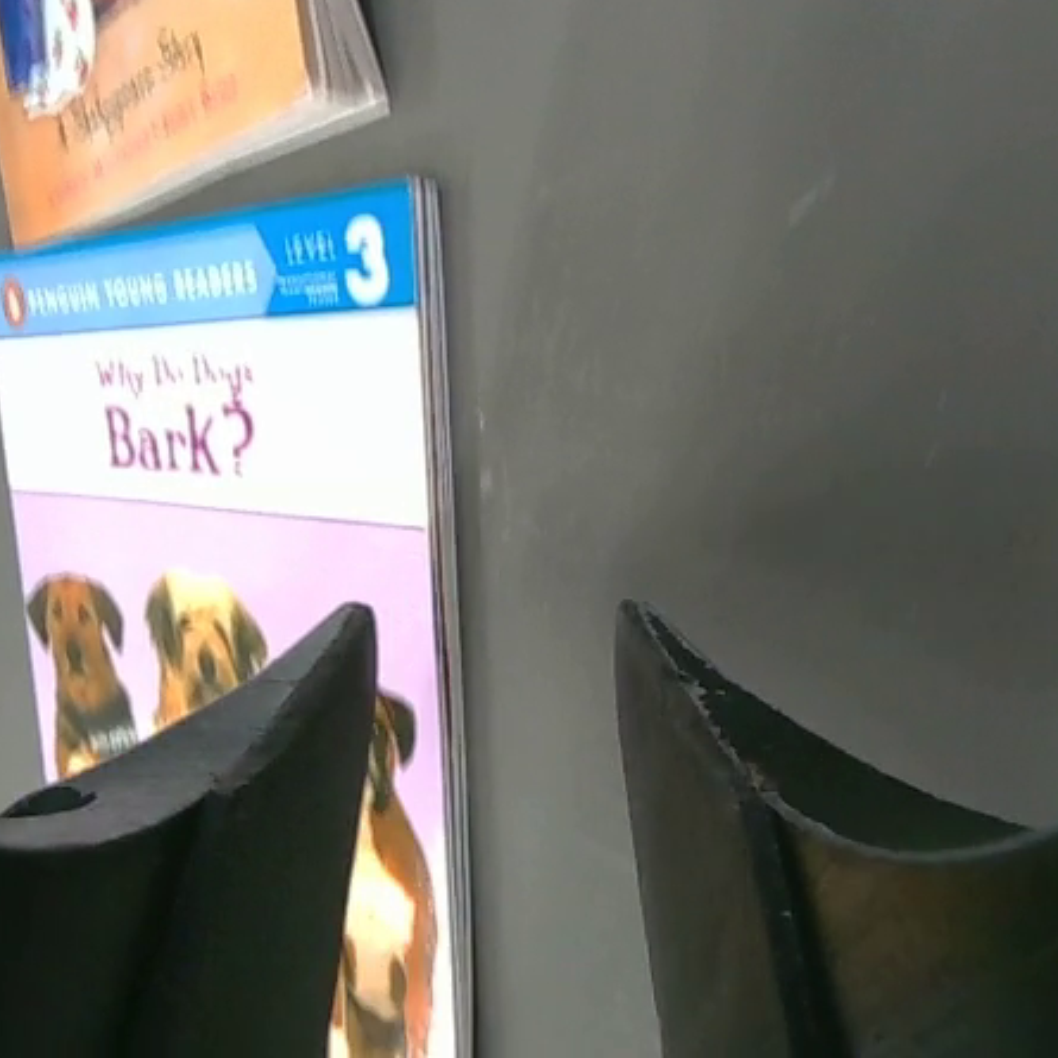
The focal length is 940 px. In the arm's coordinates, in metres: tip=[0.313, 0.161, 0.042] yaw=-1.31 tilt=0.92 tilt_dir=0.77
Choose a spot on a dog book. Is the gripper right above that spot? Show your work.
Dog book: at (219, 386)
Where the gripper would land: (575, 592)
Error right in the picture ≈ -0.087 m
Error up in the picture ≈ 0.037 m
Picture right, in the arm's axes = (cos(yaw), sin(yaw)) = (cos(-1.31), sin(-1.31)) = (0.258, -0.966)
Picture up, in the arm's axes = (-sin(yaw), cos(yaw)) = (0.966, 0.258)
Move = error right × picture right + error up × picture up = -0.087 × (0.258, -0.966) + 0.037 × (0.966, 0.258) = (0.013, 0.094) m
Goal = tip + move = (0.313, 0.161) + (0.013, 0.094) = (0.326, 0.255) m
Distance to move = √(0.013² + 0.094²) = 0.095 m
Lined up (within 0.02 m)? 0.095 ≥ 0.02, so no
